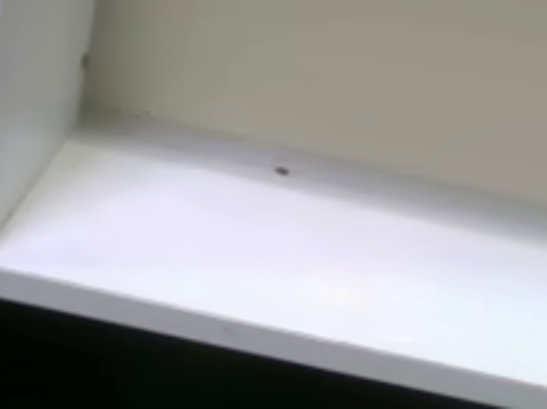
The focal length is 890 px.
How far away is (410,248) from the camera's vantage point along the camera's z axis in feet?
1.342

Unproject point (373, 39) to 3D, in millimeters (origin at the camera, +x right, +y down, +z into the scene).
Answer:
(50, -84, 475)

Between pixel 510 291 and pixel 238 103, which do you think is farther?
pixel 238 103

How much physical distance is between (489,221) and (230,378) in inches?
6.08

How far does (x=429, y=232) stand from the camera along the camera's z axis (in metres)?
0.433

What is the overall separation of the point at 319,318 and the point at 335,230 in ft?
0.301

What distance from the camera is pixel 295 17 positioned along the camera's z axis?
47.1cm

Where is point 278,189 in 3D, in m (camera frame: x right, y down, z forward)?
(0.002, -0.006, 0.441)

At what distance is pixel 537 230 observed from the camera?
47.3cm

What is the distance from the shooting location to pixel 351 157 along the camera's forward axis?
19.62 inches

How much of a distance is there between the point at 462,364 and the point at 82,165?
198 millimetres

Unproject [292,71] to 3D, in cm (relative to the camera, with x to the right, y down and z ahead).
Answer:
(0.9, -6.9, 48.1)

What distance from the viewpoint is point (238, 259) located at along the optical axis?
1.162ft

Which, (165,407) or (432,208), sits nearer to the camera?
(165,407)

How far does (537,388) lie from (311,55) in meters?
0.228

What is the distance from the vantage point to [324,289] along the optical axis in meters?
0.348

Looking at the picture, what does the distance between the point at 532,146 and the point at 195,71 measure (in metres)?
0.186

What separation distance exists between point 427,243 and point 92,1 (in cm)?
20.2

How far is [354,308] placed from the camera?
339 mm

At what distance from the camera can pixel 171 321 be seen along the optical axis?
0.309 meters
